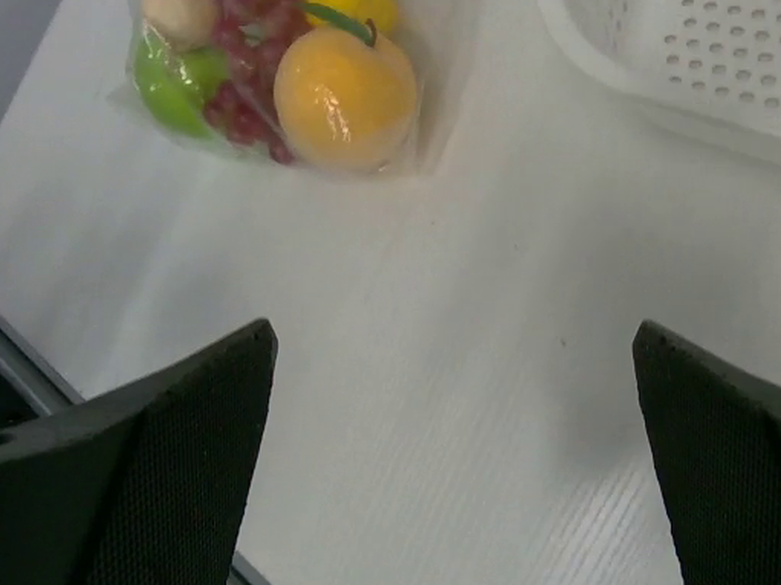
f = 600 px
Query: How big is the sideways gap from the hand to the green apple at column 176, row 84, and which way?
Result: left: 0.166 meters
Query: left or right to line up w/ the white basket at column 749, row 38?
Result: right
